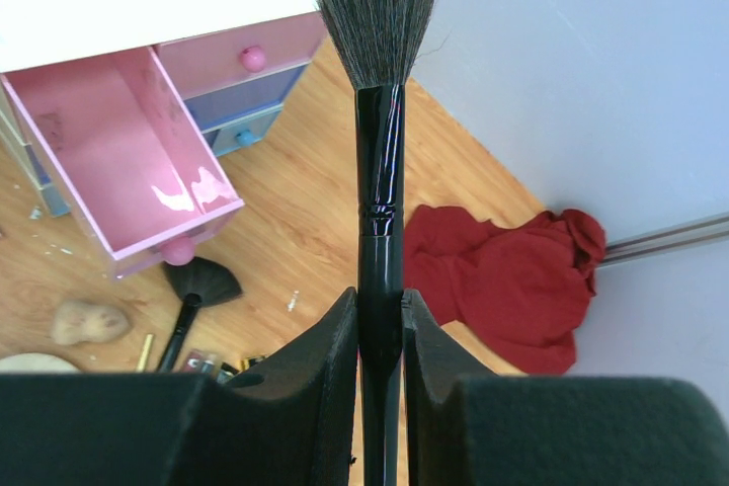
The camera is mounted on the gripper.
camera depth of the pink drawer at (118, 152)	29.1 cm.
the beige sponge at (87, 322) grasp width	3.5 cm.
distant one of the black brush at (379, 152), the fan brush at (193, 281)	The fan brush.
